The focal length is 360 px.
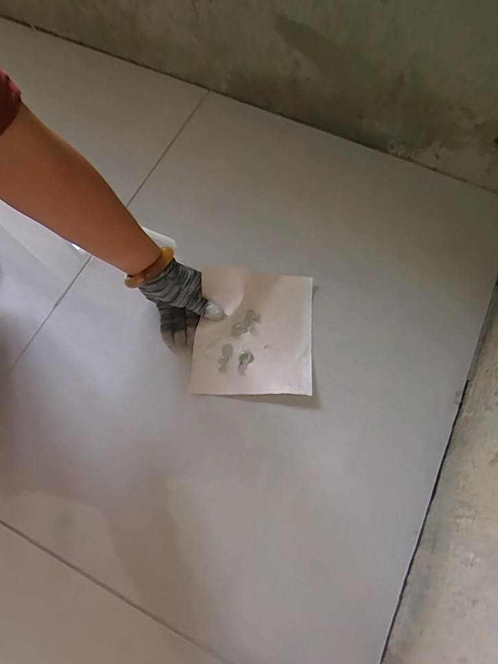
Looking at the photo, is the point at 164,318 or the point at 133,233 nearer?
the point at 133,233

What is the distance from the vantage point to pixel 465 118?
52.1 cm

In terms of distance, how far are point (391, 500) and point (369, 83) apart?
0.581 m

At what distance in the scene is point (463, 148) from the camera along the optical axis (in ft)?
1.783

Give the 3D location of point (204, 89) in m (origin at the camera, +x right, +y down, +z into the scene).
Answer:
(-0.081, -0.440, 0.661)

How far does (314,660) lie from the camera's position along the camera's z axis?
39.2 cm

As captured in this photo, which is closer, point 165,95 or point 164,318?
point 164,318

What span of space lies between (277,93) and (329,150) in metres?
0.125

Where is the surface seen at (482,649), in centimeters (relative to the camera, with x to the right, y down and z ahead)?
(17.9, 24.3, 27.9)

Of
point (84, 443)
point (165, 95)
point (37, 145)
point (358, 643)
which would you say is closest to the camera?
point (37, 145)

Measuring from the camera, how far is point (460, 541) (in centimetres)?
35.8

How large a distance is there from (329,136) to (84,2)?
1.548 ft

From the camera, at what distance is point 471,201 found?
58.2 cm

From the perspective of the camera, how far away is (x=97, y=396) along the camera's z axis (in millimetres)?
497

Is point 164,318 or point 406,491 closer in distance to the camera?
point 406,491

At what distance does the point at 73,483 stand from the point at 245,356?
27.6 centimetres

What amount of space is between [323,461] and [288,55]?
0.582m

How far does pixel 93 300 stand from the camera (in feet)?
1.757

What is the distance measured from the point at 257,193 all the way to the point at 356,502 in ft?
1.900

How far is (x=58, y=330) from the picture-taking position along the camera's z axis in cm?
52.3

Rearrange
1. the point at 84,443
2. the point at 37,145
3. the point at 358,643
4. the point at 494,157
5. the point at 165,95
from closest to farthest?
the point at 37,145, the point at 358,643, the point at 84,443, the point at 494,157, the point at 165,95

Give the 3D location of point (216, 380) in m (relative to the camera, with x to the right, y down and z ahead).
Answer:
(-0.043, 0.065, 0.491)

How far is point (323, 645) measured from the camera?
0.397m
